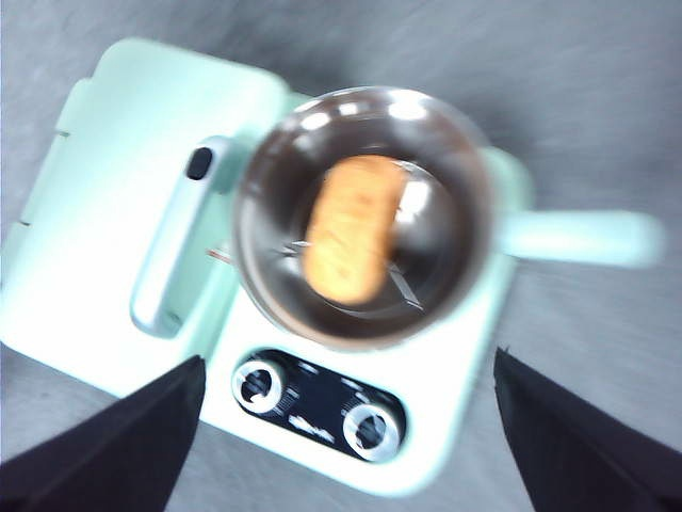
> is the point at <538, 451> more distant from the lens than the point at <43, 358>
No
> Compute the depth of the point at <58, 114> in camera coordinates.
Around 48.3 cm
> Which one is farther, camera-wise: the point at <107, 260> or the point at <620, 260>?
The point at <107, 260>
